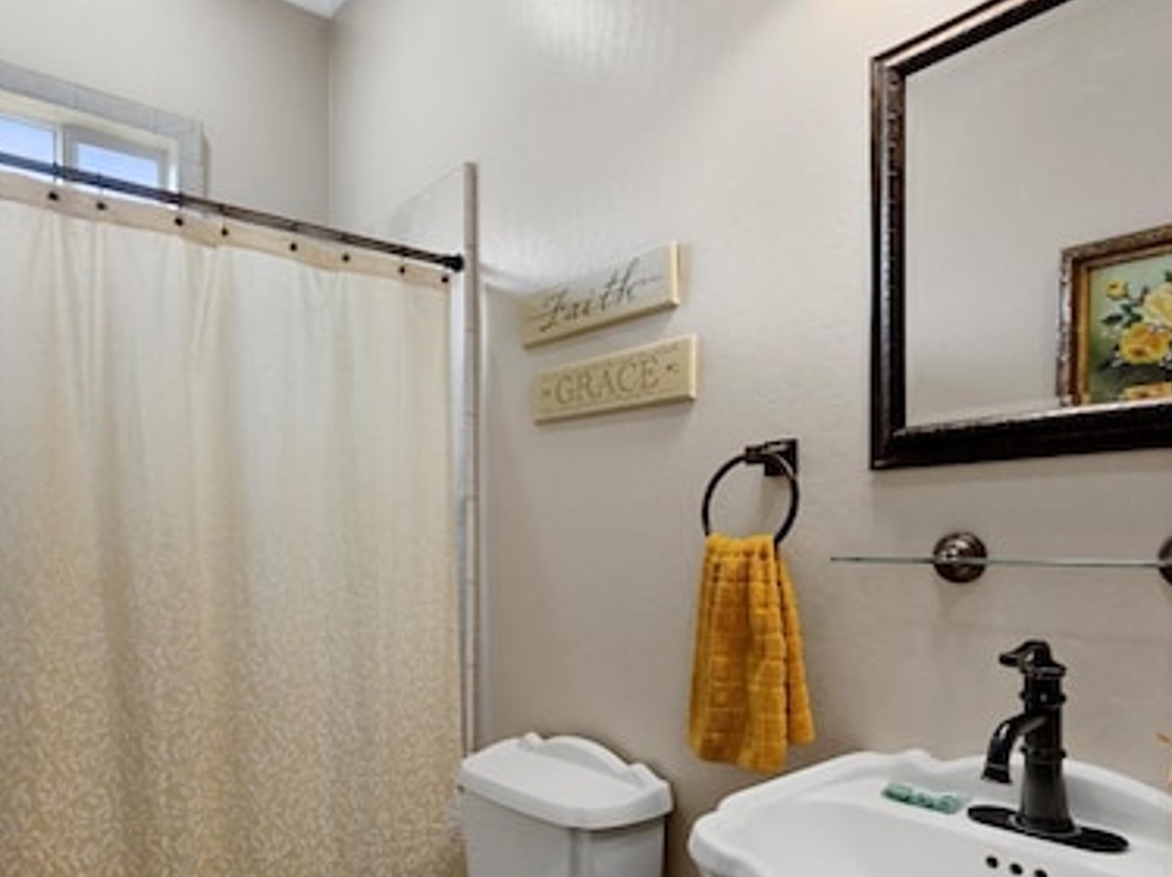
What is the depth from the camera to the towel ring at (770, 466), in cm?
132.4
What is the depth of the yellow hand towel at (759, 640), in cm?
126.6
